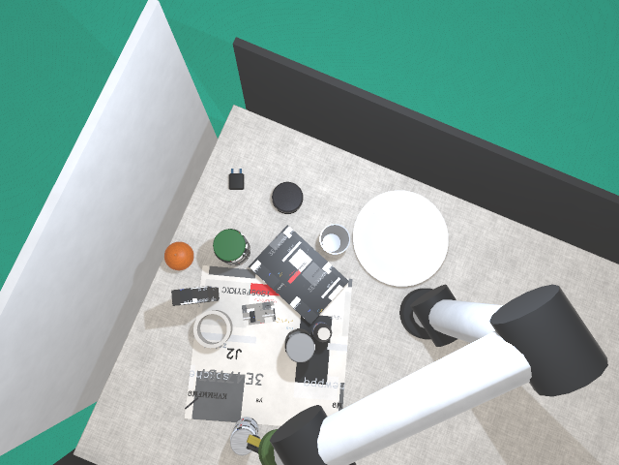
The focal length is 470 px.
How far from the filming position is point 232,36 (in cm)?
235.1

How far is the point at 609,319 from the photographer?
130.8 cm

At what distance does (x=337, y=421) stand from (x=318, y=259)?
21.94 inches

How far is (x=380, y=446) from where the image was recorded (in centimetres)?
71.8

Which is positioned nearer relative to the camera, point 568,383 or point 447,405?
point 568,383

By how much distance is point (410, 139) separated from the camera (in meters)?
1.26

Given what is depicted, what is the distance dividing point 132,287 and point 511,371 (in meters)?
1.23

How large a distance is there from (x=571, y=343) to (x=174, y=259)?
0.91 meters

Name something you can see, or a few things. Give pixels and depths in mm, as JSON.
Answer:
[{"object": "can", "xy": [287, 198], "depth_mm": 1270}, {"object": "plate", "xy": [400, 238], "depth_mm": 1303}, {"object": "bottle", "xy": [321, 331], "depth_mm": 1151}, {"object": "charger", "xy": [236, 180], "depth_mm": 1287}]

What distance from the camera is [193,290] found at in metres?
1.07

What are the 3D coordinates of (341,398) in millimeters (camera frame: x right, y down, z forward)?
(86, 438, 1240)

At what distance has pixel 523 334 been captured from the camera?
0.61 meters

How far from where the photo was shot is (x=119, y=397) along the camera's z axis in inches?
47.73

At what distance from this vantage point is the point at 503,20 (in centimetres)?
244.1

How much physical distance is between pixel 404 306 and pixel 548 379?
639 millimetres

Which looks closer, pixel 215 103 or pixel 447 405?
pixel 447 405

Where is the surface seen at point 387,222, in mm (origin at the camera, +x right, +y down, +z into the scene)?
(217, -28, 1307)
